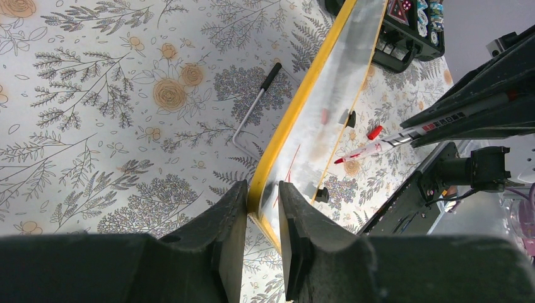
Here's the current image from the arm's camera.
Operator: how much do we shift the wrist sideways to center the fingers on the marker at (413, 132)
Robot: right: 0.108 metres
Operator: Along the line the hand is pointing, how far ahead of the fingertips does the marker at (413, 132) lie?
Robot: 0.058 metres
